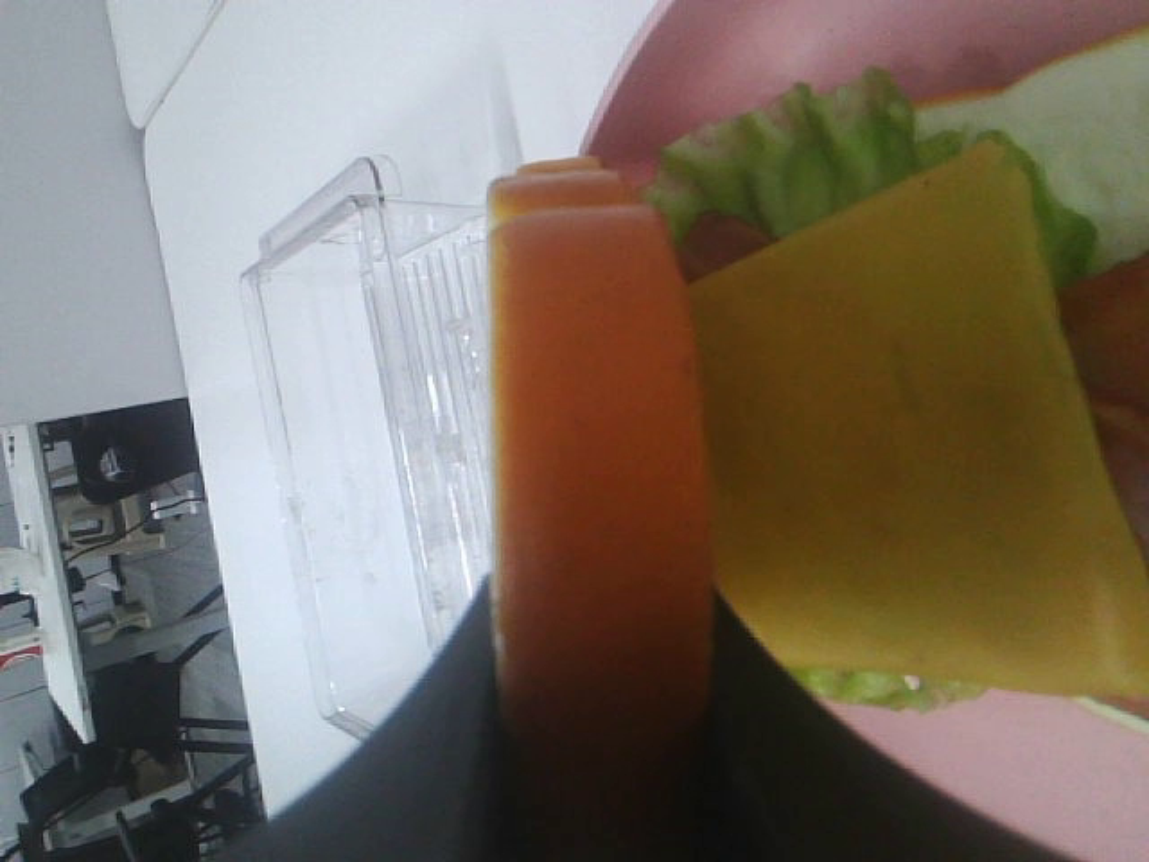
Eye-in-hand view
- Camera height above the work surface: 6.5 inches
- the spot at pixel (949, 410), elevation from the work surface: 1.5 inches
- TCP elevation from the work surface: 3.9 inches
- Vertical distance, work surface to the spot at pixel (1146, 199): 1.0 inches
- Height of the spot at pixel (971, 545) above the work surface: 1.5 inches
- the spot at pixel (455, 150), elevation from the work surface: 0.0 inches
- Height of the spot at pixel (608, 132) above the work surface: 1.1 inches
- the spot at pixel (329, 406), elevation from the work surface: 0.6 inches
